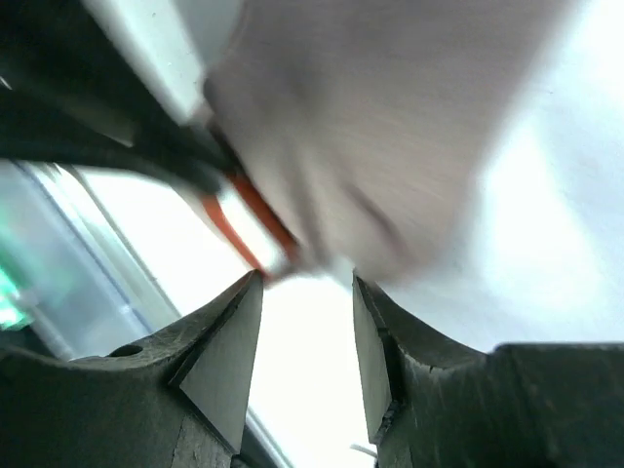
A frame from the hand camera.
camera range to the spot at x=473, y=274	12.8cm
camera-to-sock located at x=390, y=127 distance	11.9cm
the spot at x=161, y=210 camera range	22.3cm
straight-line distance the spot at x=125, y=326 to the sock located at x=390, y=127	34.2cm
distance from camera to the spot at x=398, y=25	10.3cm
